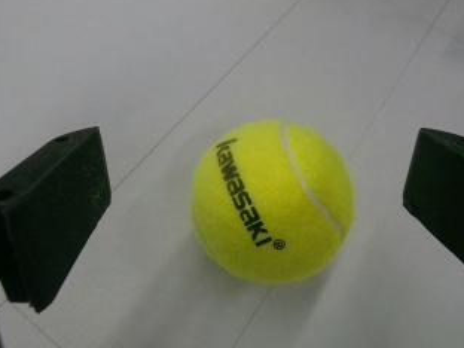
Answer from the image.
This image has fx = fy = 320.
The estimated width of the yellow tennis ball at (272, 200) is 58 mm.
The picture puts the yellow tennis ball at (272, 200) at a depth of 105 mm.
